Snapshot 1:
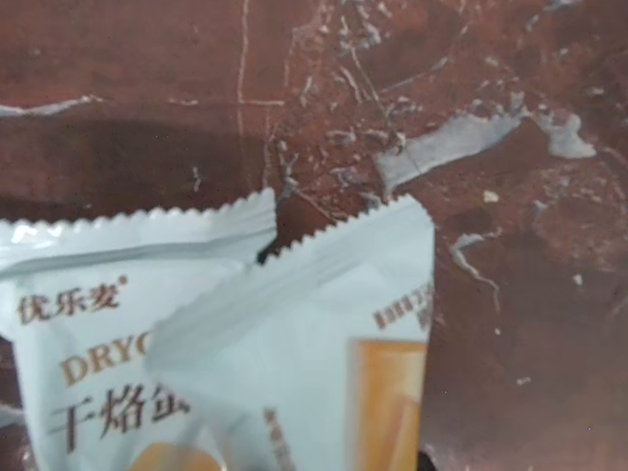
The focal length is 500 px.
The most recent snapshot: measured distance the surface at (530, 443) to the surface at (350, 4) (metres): 0.102
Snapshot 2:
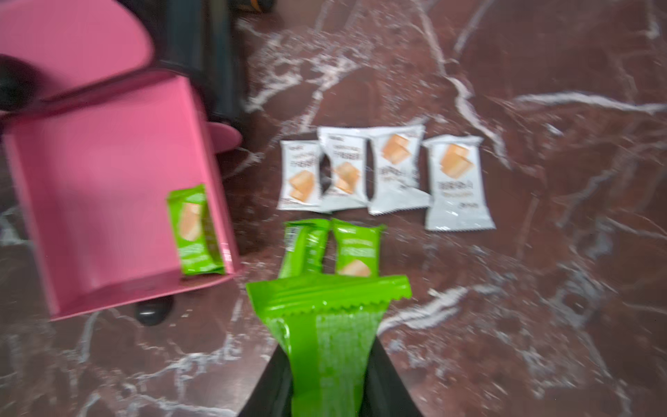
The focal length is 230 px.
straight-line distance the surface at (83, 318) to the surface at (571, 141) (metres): 0.546
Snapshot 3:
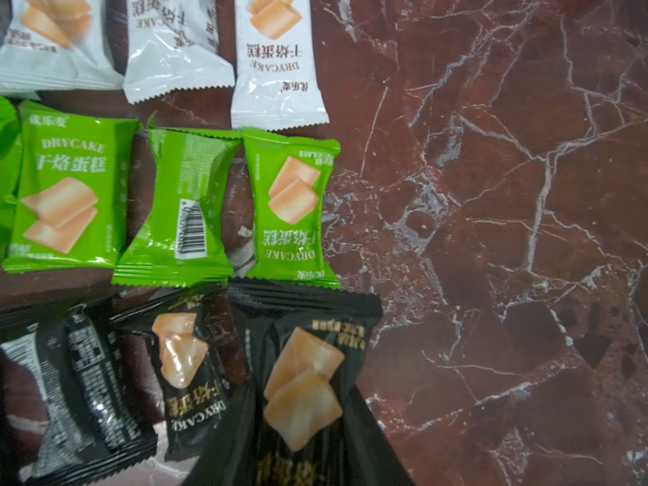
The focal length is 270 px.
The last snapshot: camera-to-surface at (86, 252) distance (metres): 0.115
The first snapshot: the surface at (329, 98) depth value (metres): 0.105
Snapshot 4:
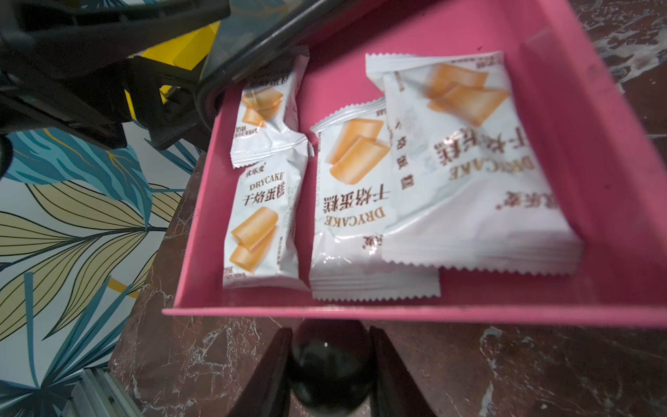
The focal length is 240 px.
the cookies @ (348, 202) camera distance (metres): 0.108
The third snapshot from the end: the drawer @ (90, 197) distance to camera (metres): 0.232
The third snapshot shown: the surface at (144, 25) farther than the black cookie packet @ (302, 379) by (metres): 0.042
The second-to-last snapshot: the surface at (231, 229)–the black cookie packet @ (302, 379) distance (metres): 0.095
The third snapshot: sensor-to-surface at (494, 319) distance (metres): 0.196
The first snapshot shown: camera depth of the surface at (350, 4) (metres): 0.102
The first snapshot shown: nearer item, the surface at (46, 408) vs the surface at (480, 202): surface at (46, 408)
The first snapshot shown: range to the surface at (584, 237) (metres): 0.111
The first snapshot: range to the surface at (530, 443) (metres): 0.117
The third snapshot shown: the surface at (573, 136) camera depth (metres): 0.227
